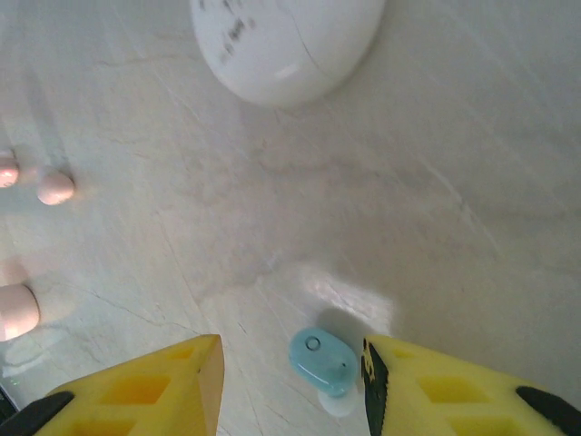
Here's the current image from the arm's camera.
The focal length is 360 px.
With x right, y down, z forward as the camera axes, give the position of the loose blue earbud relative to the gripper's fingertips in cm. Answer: (0.9, 0.5, 0.8)
